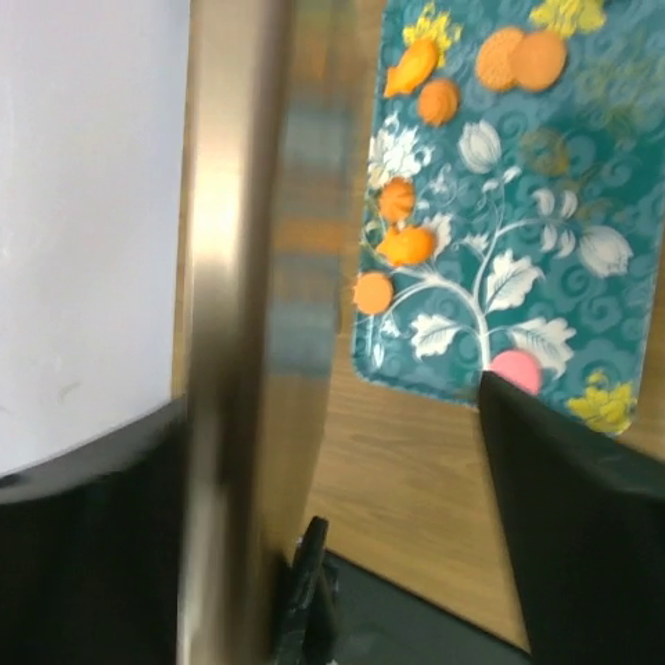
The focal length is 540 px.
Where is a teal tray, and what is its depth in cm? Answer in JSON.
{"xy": [541, 187], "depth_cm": 43.4}
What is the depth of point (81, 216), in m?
0.709
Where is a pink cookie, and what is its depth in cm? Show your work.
Position in the image: (517, 366)
Opposite edges: (497, 354), (541, 381)
Apparent size = sqrt((541 - 497)^2 + (381 - 354)^2) = 52 px
Physical size ≈ 4.2 cm
Distance = focal length * physical size / apparent size = 540 * 4.2 / 52 = 43.6 cm
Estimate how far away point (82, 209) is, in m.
0.710
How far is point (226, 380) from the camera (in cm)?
8.2
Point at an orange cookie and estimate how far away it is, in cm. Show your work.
Position in the image: (495, 75)
Opposite edges: (491, 90), (504, 28)
Apparent size = sqrt((504 - 491)^2 + (90 - 28)^2) = 63 px
Physical size ≈ 4.9 cm
Distance = focal length * physical size / apparent size = 540 * 4.9 / 63 = 42.0 cm
